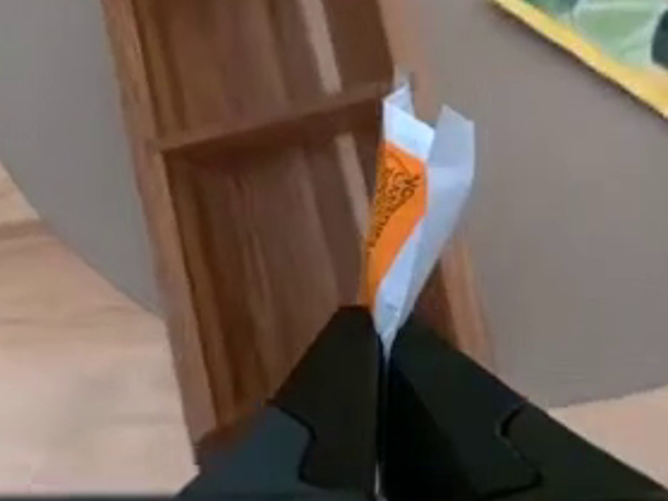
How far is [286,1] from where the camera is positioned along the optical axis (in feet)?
0.78

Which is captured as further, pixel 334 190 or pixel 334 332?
pixel 334 190

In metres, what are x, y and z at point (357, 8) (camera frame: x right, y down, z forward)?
(0.007, -0.073, 0.230)

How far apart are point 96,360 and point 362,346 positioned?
178 mm

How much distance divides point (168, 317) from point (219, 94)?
77 mm

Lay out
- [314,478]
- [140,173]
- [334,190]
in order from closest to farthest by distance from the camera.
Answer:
[314,478], [140,173], [334,190]

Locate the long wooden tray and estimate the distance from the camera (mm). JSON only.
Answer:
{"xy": [228, 61], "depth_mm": 238}

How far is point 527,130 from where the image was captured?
0.780ft

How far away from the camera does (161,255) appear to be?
19.7 centimetres

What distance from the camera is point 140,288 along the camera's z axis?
247mm

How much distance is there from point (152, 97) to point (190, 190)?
2.9cm

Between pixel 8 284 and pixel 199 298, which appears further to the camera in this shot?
pixel 8 284

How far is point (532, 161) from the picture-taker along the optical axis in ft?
0.78

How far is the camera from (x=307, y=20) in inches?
9.29

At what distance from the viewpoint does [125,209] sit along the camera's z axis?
24.8cm

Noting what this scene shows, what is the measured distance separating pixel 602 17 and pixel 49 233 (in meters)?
0.19

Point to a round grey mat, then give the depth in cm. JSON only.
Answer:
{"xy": [659, 255], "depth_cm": 23.4}

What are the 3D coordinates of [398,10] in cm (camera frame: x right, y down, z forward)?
(1.6, -6.1, 19.4)

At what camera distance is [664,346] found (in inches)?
9.21

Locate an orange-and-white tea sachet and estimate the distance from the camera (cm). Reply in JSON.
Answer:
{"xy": [405, 212], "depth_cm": 10.4}
